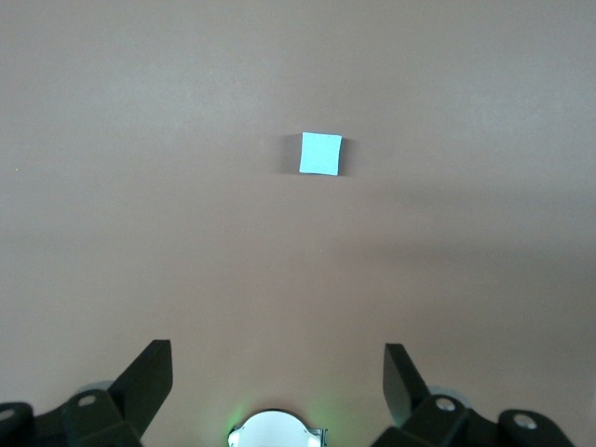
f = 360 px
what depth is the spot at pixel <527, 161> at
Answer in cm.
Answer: 59.4 centimetres
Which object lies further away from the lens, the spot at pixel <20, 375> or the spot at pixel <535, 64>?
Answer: the spot at pixel <20, 375>
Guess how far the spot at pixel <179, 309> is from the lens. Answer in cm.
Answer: 67.7 centimetres
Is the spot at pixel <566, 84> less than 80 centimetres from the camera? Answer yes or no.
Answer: yes
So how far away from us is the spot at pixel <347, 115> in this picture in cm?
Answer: 58.8 centimetres
